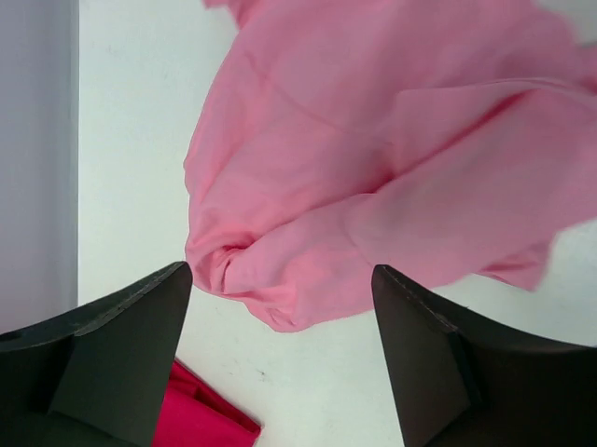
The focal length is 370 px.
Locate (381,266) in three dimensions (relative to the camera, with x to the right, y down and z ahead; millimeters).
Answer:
(33, 14, 139)

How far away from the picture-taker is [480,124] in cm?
24.3

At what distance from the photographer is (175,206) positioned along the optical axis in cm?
36.9

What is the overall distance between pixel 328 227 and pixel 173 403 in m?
0.29

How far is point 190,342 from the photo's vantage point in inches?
16.72

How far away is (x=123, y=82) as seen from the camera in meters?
0.35

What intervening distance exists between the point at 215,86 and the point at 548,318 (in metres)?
0.32

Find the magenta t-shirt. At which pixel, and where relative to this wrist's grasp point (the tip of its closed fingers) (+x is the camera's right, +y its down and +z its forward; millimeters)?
(201, 414), offset (-101, 194, 261)

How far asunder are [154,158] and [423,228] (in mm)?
262

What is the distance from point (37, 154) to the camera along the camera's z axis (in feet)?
1.31

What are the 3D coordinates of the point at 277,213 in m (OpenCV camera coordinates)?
(-0.015, -0.013, 0.310)

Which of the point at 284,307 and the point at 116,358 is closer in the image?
the point at 116,358

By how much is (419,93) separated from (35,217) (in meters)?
0.44

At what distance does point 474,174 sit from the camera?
250 mm

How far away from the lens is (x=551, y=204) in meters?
0.24

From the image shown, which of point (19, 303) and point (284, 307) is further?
point (19, 303)

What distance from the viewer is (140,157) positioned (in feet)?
1.21

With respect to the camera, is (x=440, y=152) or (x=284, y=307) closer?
(x=440, y=152)

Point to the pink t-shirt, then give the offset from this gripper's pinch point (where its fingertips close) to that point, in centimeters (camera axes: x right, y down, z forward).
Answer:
[392,158], offset (7.8, -7.0, 12.3)
